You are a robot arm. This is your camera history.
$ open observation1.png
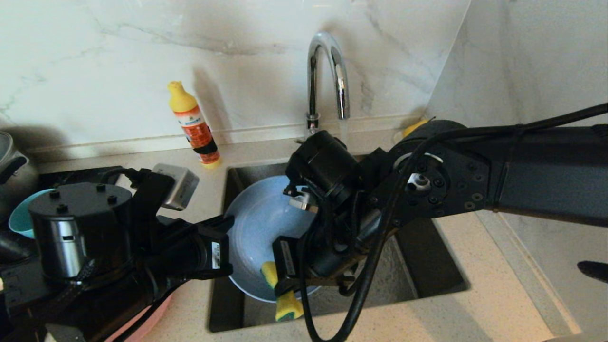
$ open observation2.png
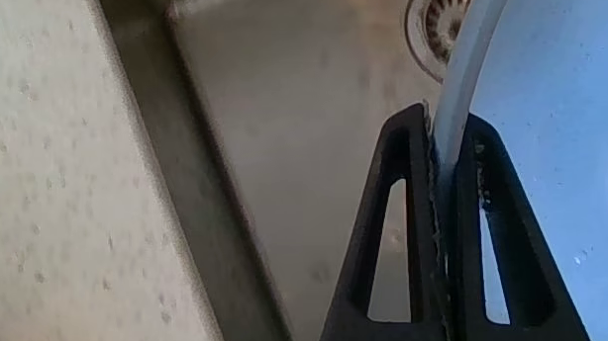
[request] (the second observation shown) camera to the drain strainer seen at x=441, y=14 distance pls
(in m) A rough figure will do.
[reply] Roughly 0.53 meters.
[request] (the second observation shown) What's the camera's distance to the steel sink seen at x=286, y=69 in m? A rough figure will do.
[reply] Roughly 0.52 meters.
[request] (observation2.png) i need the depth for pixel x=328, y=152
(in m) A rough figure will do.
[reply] Roughly 0.51 meters.
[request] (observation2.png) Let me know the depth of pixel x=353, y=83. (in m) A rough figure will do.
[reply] Roughly 0.52 meters.
